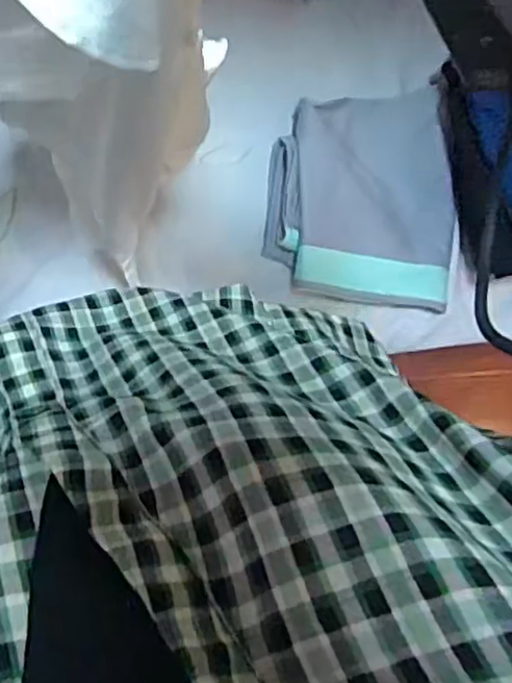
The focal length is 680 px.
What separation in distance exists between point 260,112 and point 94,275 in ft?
1.007

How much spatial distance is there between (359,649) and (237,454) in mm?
68

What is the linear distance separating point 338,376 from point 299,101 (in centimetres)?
67.0

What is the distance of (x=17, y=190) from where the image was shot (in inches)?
31.37

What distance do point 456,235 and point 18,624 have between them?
82.0 centimetres

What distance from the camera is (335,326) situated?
42.1 cm

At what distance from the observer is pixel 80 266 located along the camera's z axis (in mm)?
774

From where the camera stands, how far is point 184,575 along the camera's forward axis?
0.201 meters

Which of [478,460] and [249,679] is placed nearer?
[249,679]

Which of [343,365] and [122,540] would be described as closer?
[122,540]

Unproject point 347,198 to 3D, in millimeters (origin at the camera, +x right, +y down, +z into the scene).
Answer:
(113, -178, 859)

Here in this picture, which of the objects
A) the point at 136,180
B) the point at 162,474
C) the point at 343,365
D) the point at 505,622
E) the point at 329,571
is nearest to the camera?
the point at 505,622

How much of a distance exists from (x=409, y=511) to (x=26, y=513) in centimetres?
11.6

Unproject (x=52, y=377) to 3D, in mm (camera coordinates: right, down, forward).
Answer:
(-95, 17, 314)

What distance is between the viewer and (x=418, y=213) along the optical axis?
92.6 centimetres

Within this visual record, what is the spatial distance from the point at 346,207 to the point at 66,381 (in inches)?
24.07

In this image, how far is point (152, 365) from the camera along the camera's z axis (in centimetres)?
29.9

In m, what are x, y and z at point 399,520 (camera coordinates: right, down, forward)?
(0.041, 0.052, 0.198)

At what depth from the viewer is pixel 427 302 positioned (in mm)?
882

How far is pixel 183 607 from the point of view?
0.190m

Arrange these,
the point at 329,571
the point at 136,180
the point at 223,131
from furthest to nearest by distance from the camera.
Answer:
the point at 223,131 > the point at 136,180 > the point at 329,571

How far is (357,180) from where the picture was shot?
858 millimetres

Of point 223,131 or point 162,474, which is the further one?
point 223,131
